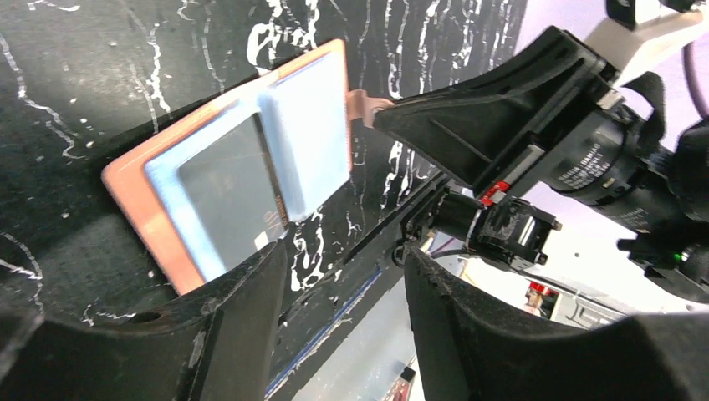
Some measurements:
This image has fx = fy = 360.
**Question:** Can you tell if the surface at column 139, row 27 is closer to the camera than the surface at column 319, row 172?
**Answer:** Yes.

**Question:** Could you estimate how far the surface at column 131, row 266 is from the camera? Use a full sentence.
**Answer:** The distance between the camera and the surface at column 131, row 266 comes out to 6.7 inches.

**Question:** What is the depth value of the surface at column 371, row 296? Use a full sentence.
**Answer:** Along the camera's viewing axis, the surface at column 371, row 296 is 17.8 inches out.

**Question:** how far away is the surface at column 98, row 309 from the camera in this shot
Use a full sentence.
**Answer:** The photo places the surface at column 98, row 309 at a depth of 6.4 inches.

